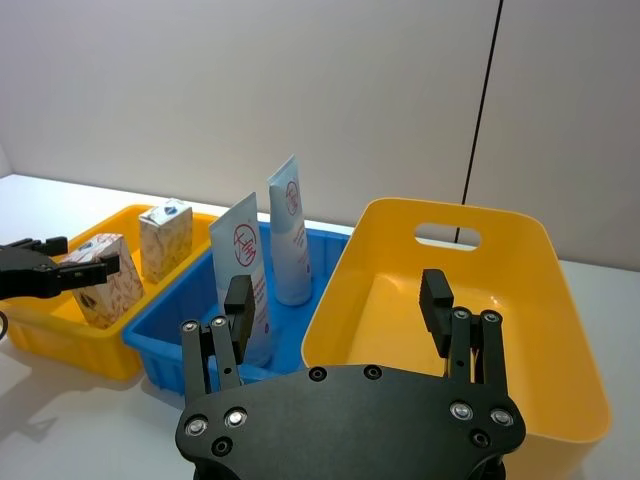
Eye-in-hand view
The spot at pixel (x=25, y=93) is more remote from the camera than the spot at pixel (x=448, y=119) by 9 in.
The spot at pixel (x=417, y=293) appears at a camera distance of 18 in.
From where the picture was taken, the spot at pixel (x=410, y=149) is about 21 in away.
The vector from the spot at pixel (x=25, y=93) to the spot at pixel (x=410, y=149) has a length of 27 in.
